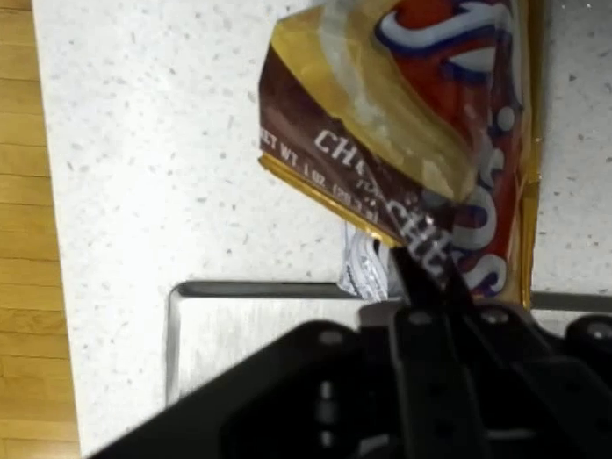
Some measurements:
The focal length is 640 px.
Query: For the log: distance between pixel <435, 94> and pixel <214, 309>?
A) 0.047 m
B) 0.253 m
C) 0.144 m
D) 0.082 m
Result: C
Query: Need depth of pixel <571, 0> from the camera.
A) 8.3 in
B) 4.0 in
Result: A
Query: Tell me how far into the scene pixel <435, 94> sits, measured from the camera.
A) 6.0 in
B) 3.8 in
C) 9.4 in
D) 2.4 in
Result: A
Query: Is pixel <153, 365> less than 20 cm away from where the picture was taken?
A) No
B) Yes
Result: A
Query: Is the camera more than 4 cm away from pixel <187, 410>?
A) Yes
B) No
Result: A
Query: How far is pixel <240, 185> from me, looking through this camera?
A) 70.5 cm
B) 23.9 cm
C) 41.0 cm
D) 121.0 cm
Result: B
